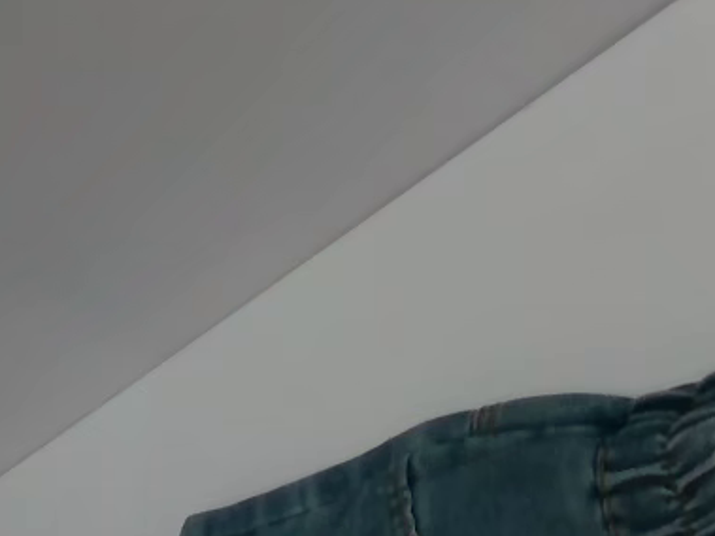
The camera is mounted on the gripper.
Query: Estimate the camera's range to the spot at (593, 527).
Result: 33.1cm
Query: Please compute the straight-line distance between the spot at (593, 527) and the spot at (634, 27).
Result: 21.1cm
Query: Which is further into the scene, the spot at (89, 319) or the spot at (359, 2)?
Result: the spot at (89, 319)
